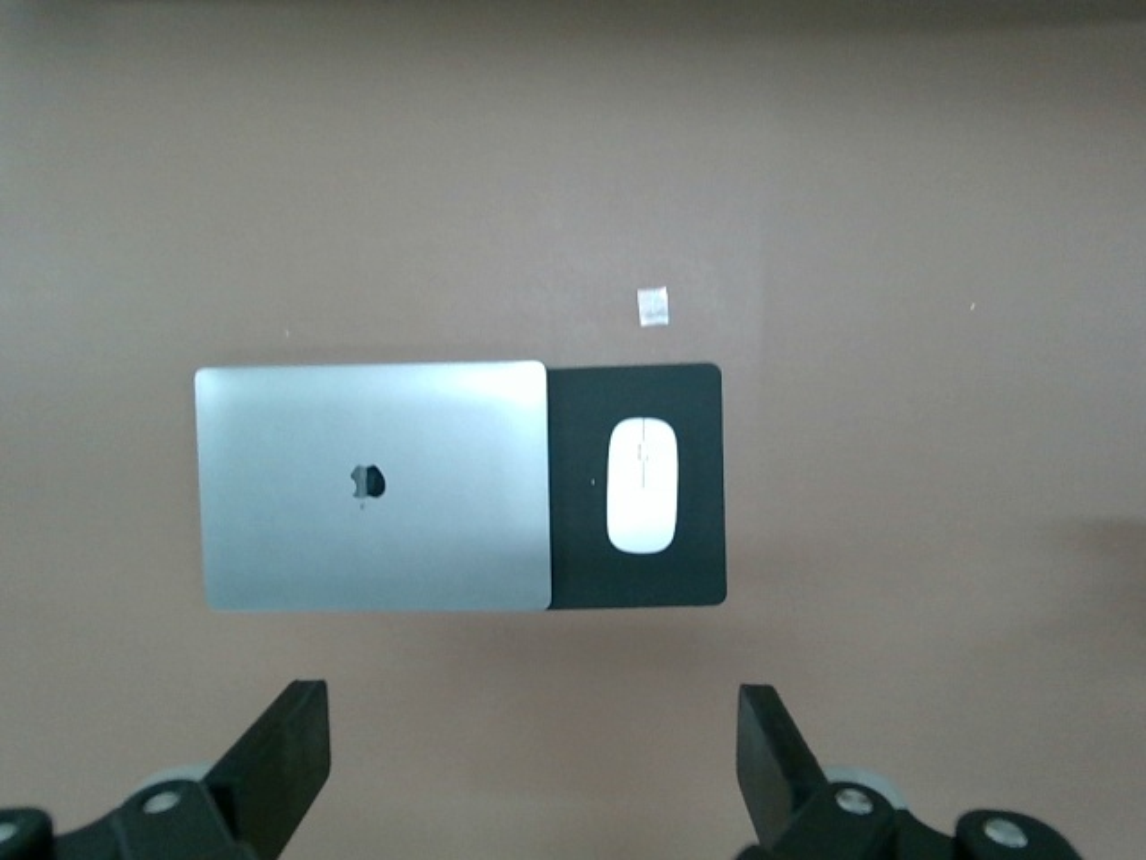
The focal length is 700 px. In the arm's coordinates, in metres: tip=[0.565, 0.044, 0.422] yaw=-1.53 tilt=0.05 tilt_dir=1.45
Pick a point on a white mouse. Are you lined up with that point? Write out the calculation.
White mouse: at (641, 443)
Where the gripper would land: (594, 471)
Offset right in the picture ≈ 0.040 m
Offset up in the picture ≈ 0.022 m
Picture right, in the arm's axes = (cos(yaw), sin(yaw)) = (cos(-1.53), sin(-1.53)) = (0.041, -0.999)
Picture up, in the arm's axes = (-sin(yaw), cos(yaw)) = (0.999, 0.041)
Move = offset right · picture right + offset up · picture up = 0.040 · (0.041, -0.999) + 0.022 · (0.999, 0.041) = (0.024, -0.039) m
Target = tip + move = (0.565, 0.044) + (0.024, -0.039) = (0.589, 0.005) m
Length of the move = √(0.024² + (-0.039)²) = 0.046 m
Lined up (within 0.02 m)? 0.046 ≥ 0.02, so no
